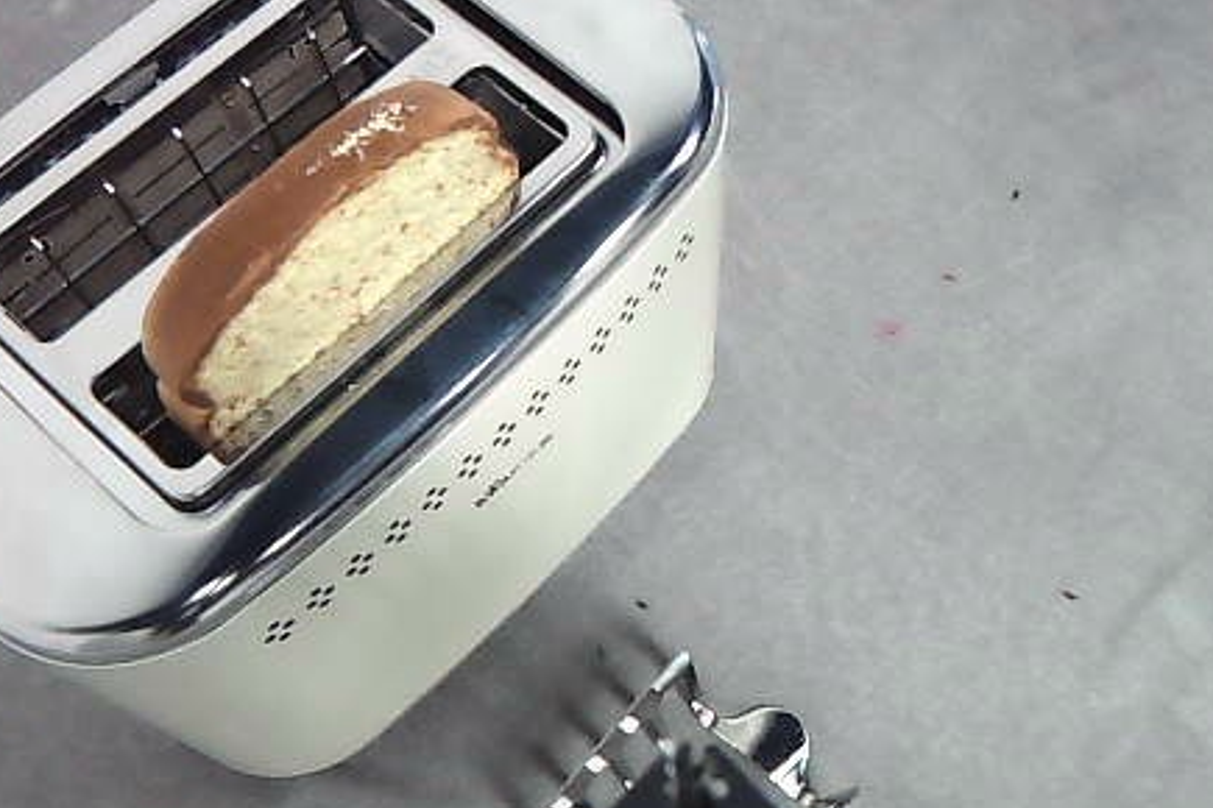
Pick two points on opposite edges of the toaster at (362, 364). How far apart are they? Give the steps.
True size ≈ 21.5 cm
Opposite edges: (87, 53), (547, 573)
Apparent size = √((547 - 87)² + (573 - 53)²) = 694 px
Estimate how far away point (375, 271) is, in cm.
30.9
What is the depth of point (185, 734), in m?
0.392
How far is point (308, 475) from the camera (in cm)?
31.8
